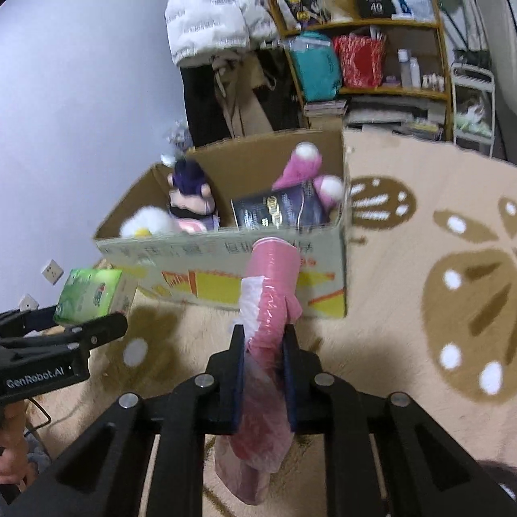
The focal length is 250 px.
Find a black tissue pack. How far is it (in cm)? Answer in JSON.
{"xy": [294, 207], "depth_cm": 17.0}
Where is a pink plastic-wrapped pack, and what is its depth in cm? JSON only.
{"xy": [247, 457], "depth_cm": 8.4}
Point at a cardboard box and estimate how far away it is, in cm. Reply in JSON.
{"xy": [200, 269], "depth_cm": 19.2}
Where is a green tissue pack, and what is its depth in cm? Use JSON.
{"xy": [92, 293], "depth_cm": 15.9}
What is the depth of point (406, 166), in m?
0.32
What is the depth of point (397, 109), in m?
0.81
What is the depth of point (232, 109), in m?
0.98
